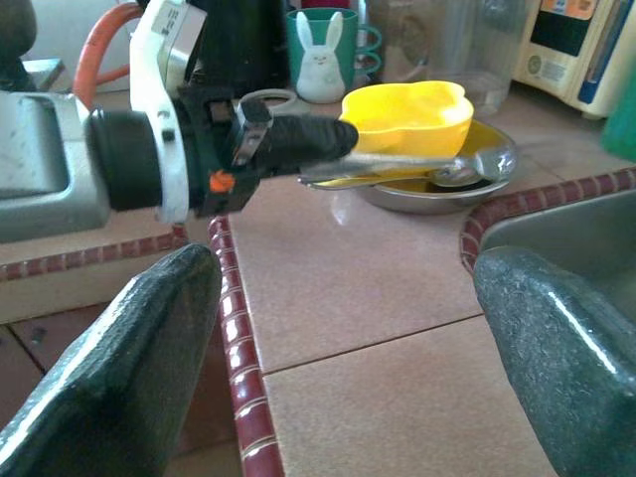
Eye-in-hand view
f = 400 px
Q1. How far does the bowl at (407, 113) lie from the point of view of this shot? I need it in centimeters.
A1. 36.4 cm

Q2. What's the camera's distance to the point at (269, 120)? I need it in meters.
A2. 0.179 m

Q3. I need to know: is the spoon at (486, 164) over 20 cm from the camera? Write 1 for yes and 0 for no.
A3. 1

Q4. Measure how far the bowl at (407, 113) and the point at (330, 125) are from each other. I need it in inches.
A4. 6.1 in

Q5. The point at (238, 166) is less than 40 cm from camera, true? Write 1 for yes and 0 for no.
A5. 1

